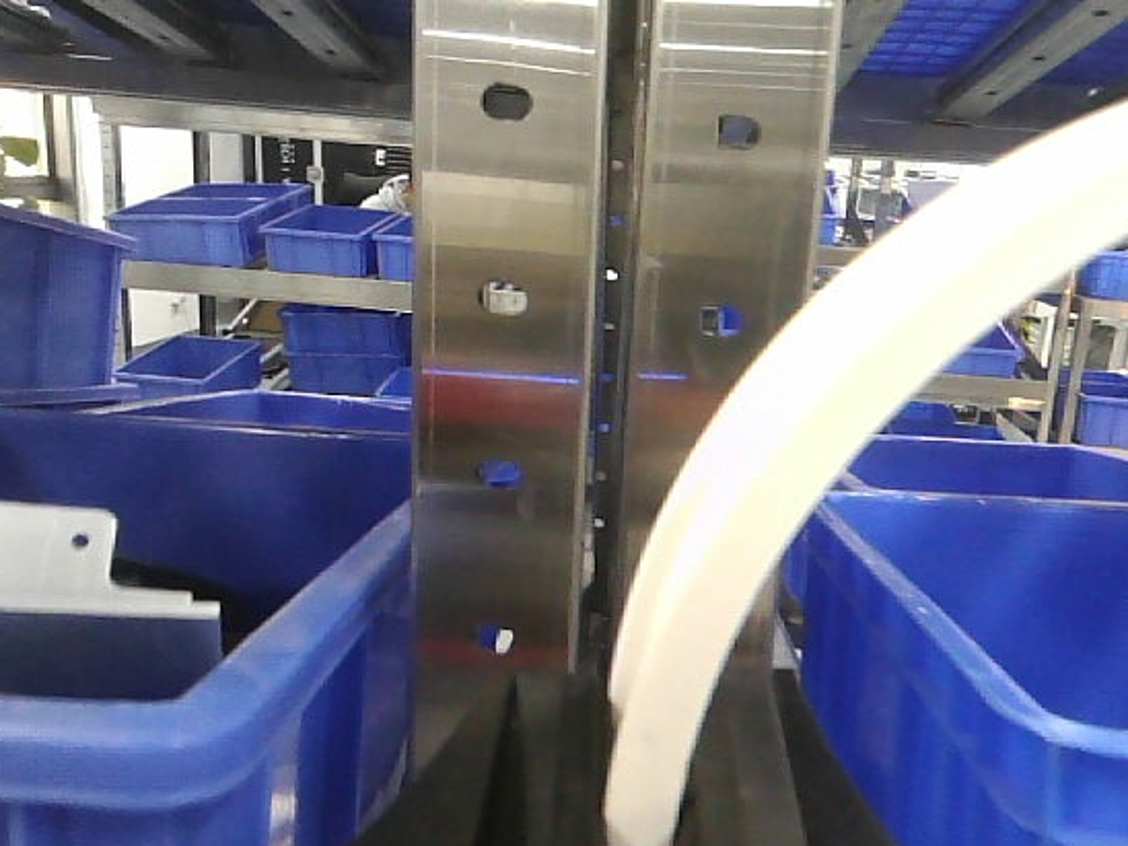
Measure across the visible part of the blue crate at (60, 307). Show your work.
True size ≈ 14.5 cm
Edge pixels: (60, 221), (60, 388)
Size in the image = 388 − 221 = 167 px
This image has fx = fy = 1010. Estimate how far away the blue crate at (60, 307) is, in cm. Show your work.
Depth = focal length × true size ÷ size in the image = 1010 × 14.5 ÷ 167 = 87.7 cm
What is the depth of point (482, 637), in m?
0.270
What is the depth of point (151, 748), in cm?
20.6
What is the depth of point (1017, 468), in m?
1.017
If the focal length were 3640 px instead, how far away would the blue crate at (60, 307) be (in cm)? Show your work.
Depth = focal length × true size ÷ size in the image = 3640 × 14.5 ÷ 167 = 316.0 cm
